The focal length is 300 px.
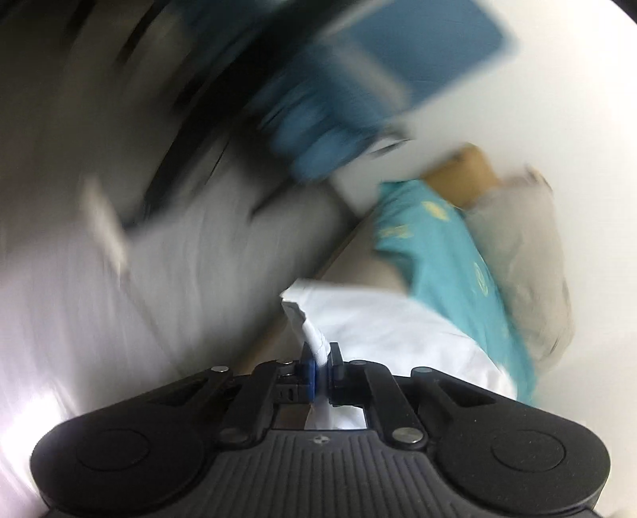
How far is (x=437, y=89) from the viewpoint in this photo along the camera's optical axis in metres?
0.71

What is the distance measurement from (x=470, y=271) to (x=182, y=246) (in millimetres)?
543

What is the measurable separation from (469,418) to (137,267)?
546mm

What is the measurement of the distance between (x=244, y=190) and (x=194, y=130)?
383mm

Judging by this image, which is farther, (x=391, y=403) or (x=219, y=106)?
(x=219, y=106)

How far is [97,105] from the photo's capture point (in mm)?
474

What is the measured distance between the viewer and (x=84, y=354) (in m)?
0.33

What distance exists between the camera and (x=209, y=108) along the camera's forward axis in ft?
1.12

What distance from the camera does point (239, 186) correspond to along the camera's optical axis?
0.74m

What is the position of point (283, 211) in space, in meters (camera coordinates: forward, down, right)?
(0.843, -0.191, -0.109)

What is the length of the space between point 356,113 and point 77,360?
635 millimetres

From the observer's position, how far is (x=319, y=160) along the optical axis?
0.58 meters

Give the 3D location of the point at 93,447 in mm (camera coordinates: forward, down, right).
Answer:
(46, 40, -54)

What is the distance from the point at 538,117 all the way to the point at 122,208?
3.759 ft

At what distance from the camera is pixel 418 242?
0.35 metres

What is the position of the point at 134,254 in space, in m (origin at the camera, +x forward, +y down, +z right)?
(0.465, -0.043, -0.342)

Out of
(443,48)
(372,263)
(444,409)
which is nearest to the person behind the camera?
(444,409)

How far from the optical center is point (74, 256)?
0.37 metres

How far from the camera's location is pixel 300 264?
80.1 centimetres

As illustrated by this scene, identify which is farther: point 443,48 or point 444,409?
point 443,48

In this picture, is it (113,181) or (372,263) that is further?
(113,181)

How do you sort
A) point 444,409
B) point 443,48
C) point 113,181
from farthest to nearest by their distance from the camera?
1. point 443,48
2. point 113,181
3. point 444,409

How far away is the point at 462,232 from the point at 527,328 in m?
0.46
